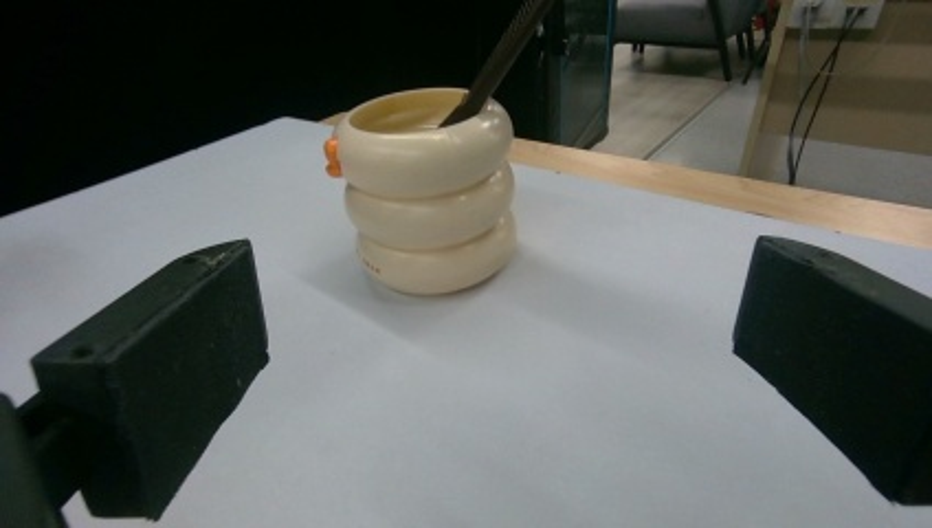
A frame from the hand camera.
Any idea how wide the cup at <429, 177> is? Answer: around 0.095 m
